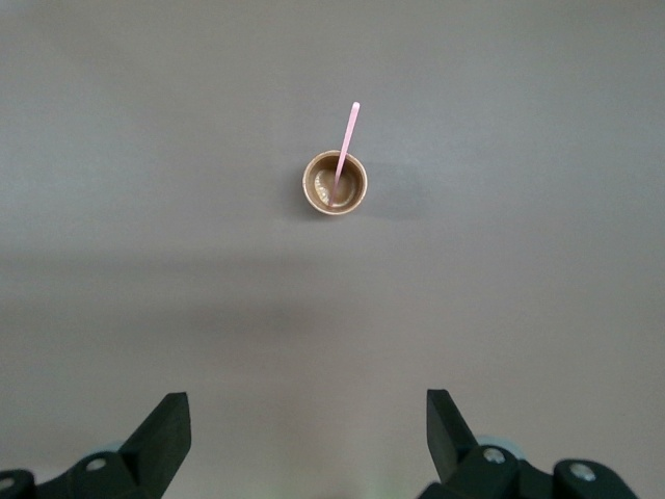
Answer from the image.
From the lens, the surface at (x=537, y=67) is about 59.8 cm away.
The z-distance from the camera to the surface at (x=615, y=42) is 59.0 cm.
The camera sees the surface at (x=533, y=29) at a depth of 59.0 cm.
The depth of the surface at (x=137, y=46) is 60.8 cm.
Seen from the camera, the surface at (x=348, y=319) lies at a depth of 65.9 cm.
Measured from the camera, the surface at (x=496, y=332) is 65.6 cm away.
